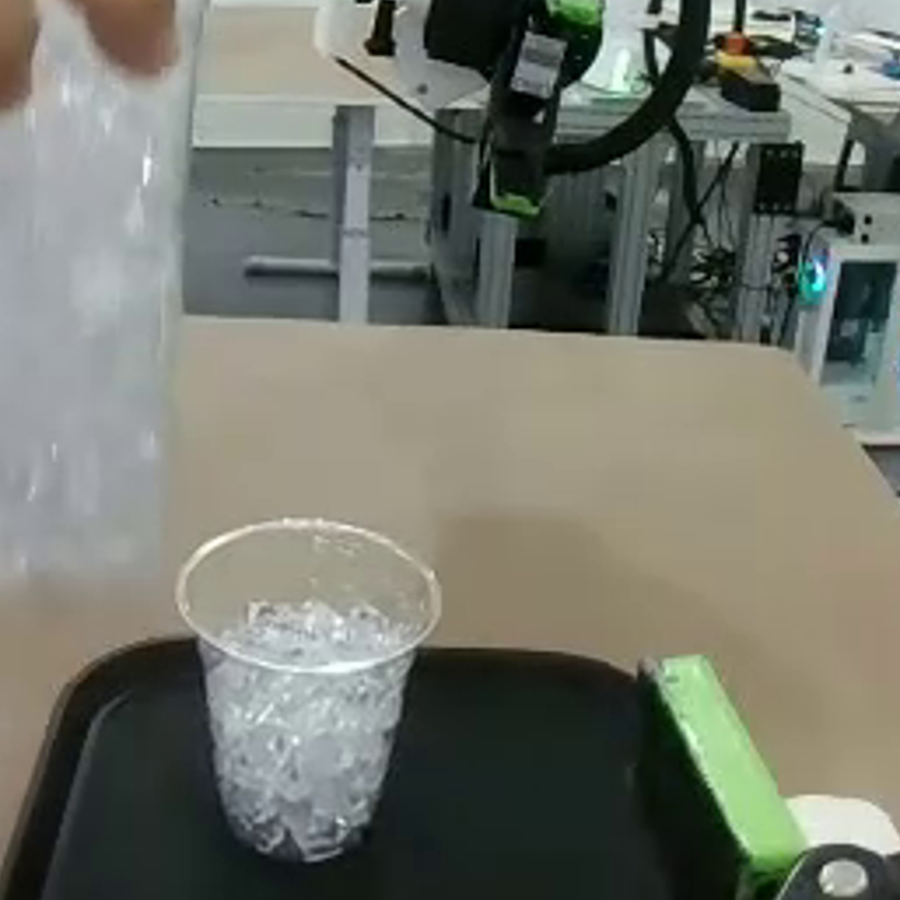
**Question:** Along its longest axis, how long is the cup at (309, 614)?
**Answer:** It comes to about 4.8 inches.

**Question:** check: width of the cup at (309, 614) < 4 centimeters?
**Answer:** no

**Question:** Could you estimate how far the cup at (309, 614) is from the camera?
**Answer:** Its depth is about 18.3 inches.

